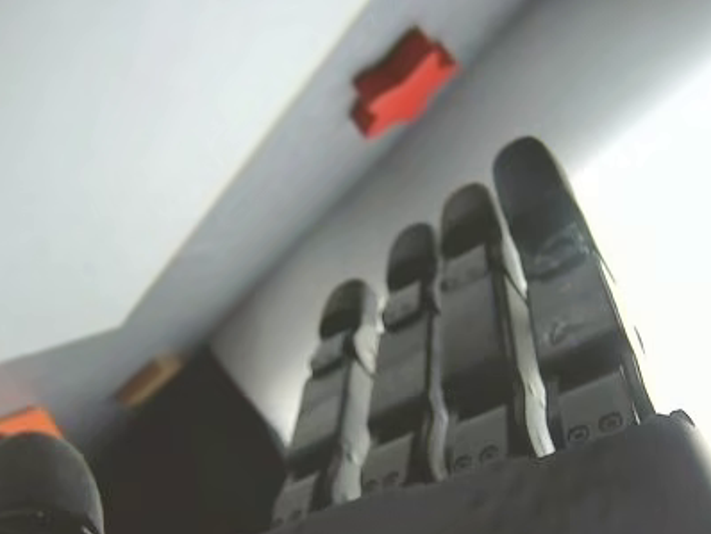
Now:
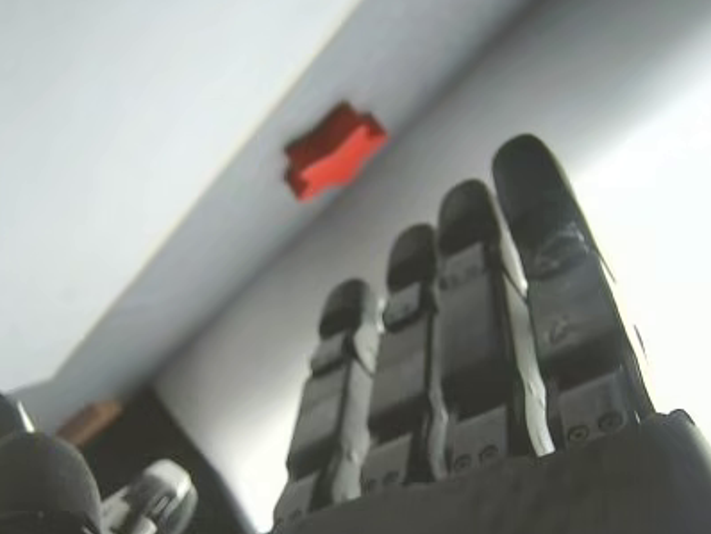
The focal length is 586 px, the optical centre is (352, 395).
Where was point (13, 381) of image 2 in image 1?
[83, 328]
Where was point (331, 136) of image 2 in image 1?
[401, 64]
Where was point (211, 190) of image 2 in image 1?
[279, 123]
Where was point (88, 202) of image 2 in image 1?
[161, 131]
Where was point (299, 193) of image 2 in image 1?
[365, 131]
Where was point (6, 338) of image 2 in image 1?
[79, 280]
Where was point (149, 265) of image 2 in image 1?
[215, 207]
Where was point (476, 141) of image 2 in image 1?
[549, 73]
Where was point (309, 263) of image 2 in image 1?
[369, 211]
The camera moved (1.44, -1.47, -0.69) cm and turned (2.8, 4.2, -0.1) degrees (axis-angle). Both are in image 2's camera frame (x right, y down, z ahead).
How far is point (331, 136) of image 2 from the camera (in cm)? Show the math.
Match in image 1: (401, 64)
Lens distortion: small
Corrected for the turn = (401, 64) rotated by (-2.8, -4.2, 0.1) degrees = (358, 102)
Disparity in y = 102 - 136 = -34 px
Pixels from centre = 102 - 395 = -293 px
Depth = (focal length · move down - pixels from centre · move ahead) / disparity = (586 · (-1.47) - (-293) · (-0.69)) / (-34) = (-861.42 - 202.17) / (-34) = -1063.59 / (-34) = 31.3 cm
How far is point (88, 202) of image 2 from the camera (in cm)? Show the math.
Match in image 1: (161, 131)
Lens distortion: small
Corrected for the turn = (161, 131) rotated by (-2.8, -4.2, 0.1) degrees = (117, 158)
Disparity in y = 158 - 202 = -44 px
Pixels from centre = 158 - 395 = -237 px
Depth = (focal length · move down - pixels from centre · move ahead) / disparity = (586 · (-1.47) - (-237) · (-0.69)) / (-44) = (-861.42 - 163.53) / (-44) = -1024.95 / (-44) = 23.3 cm
